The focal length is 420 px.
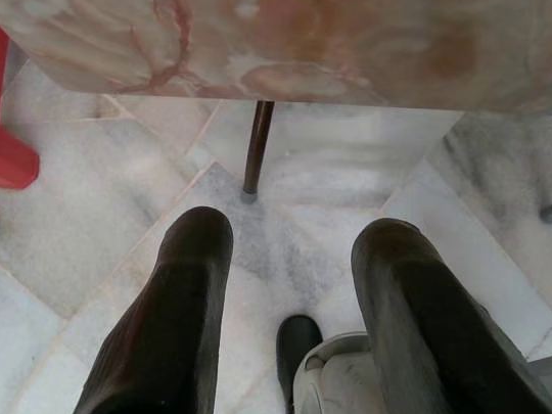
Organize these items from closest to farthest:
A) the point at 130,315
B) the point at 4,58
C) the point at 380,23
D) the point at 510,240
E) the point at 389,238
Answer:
the point at 130,315 < the point at 389,238 < the point at 380,23 < the point at 4,58 < the point at 510,240

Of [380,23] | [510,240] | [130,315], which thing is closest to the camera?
[130,315]

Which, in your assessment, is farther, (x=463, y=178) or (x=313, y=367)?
(x=463, y=178)

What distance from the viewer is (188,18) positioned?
0.997 feet

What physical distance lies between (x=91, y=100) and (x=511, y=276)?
0.743 m

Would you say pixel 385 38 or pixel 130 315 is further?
pixel 385 38

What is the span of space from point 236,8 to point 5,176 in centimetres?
49.4

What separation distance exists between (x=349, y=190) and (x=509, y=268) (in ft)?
0.935

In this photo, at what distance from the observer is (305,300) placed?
0.641 m

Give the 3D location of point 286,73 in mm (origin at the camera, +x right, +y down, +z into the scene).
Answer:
(9, -119, 374)

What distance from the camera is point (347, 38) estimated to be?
0.322 metres

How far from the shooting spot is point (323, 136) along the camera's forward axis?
69.1 centimetres

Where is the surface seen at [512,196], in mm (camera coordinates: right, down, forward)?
(388, -17, 693)

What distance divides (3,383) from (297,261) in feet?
1.592

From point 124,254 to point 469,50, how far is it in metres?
0.535

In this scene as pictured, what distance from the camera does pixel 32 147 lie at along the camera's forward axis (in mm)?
668

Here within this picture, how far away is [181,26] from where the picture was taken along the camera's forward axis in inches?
12.29

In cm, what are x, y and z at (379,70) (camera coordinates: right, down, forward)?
(8.9, -11.9, 36.5)

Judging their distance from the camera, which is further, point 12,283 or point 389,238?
point 12,283

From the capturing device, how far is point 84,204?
65.4 cm

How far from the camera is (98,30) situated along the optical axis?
31.9 centimetres

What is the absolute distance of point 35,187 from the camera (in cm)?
65.7

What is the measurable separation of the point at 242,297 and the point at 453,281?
58.3 cm
